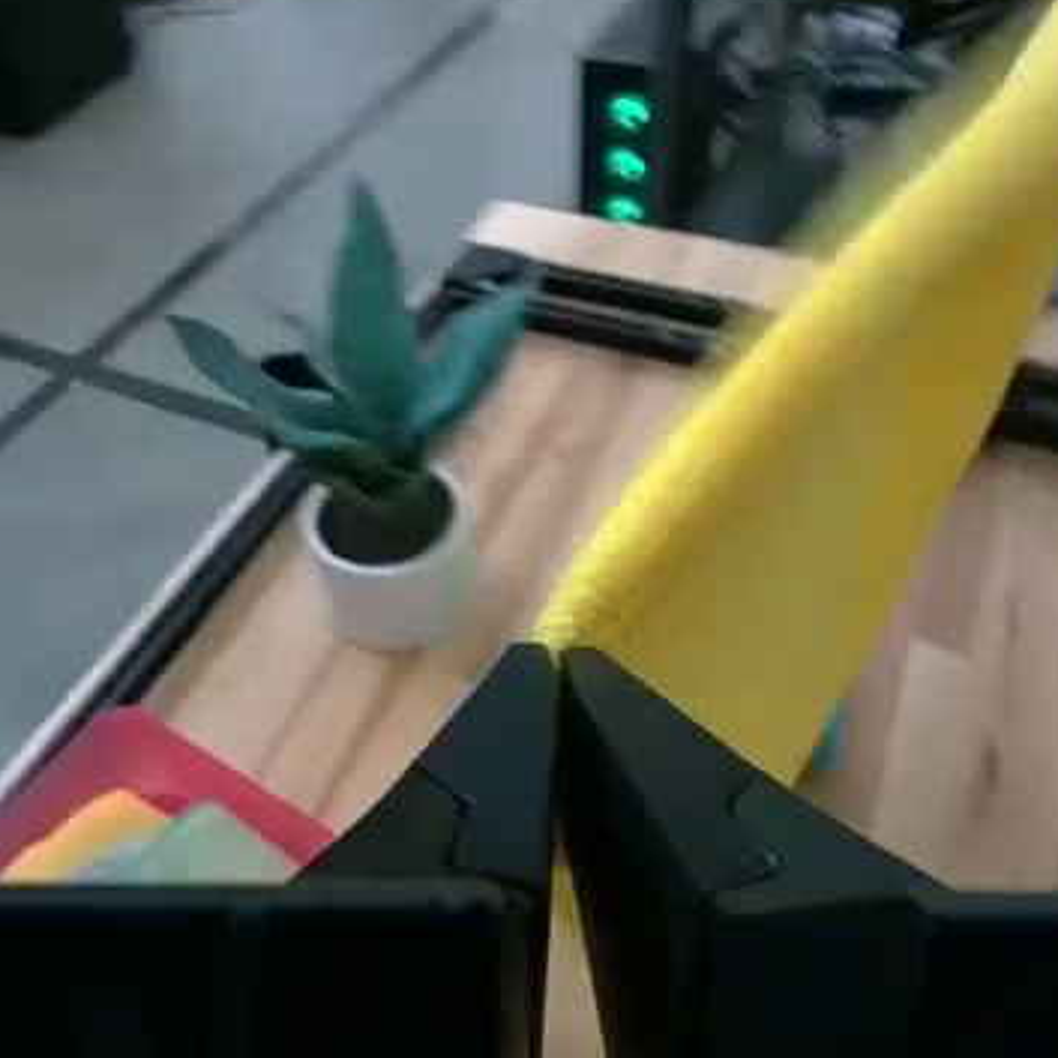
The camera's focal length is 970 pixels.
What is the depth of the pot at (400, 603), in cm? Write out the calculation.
Actual size: about 9.0 cm
Edges: (321, 574), (472, 551)
Size in the image = sqrt((472 - 321)^2 + (574 - 551)^2) = 153 px
Depth = focal length * actual size / size in the image = 970 * 9.0 / 153 = 57.1 cm
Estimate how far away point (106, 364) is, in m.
2.291
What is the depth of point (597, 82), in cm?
206.7
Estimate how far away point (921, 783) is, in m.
0.520
